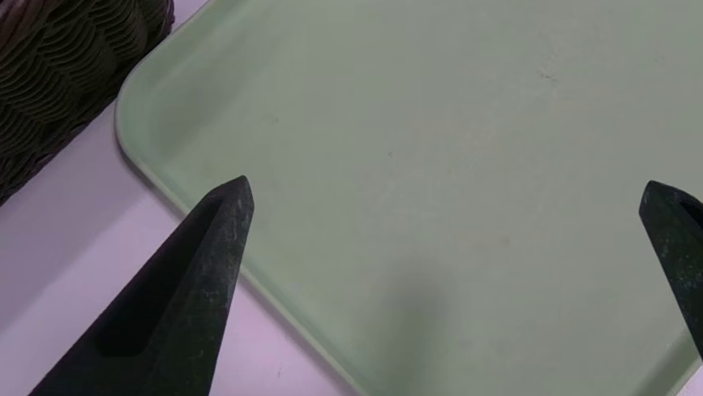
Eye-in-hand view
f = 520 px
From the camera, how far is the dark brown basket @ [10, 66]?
approx. 0.19 m
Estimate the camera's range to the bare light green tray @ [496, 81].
approx. 0.24 m
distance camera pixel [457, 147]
approx. 0.24 m
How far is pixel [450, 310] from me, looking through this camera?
approx. 0.22 m
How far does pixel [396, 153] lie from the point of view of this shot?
approx. 0.24 m
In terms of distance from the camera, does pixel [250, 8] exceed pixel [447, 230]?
yes
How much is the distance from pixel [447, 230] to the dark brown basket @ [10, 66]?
approx. 0.17 m
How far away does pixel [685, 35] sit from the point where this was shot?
approx. 0.23 m
